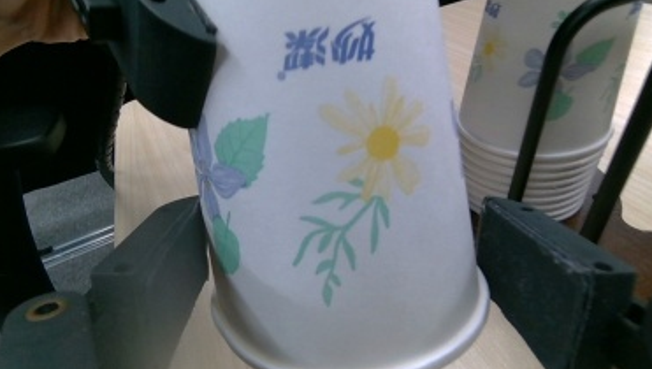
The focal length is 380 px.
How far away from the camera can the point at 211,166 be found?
0.078 metres

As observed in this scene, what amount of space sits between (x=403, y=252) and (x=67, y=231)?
4.857ft

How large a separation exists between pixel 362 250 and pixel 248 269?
0.025 metres

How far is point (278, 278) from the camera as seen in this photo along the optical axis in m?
0.078

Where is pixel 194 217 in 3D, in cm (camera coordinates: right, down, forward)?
(-2.9, 0.7, 8.2)

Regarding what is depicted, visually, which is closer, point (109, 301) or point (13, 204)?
point (109, 301)

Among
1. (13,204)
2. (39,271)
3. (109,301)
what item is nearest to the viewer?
(109,301)

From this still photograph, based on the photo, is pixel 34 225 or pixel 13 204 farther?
pixel 34 225

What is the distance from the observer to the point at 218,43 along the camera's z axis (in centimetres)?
6.8

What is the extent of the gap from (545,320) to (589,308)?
1.0 centimetres

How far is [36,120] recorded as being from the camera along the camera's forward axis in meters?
0.302

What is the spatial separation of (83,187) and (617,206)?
64.88 inches

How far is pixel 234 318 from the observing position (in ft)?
0.289

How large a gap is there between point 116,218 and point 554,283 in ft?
0.912

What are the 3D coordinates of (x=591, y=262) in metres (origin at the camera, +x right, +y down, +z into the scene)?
(0.045, 0.013, 0.066)

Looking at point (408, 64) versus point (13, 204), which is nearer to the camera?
point (408, 64)

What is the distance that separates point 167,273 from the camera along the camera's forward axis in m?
0.069

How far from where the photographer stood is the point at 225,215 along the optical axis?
8.0 cm

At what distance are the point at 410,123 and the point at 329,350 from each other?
0.164 feet

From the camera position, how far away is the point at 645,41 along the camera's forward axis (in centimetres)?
38.5

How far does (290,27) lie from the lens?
0.216 feet

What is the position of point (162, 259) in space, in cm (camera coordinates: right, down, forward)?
(-2.9, 1.3, 6.7)

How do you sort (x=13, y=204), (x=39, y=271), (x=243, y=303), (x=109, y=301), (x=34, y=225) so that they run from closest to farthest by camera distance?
(x=109, y=301) < (x=243, y=303) < (x=13, y=204) < (x=39, y=271) < (x=34, y=225)
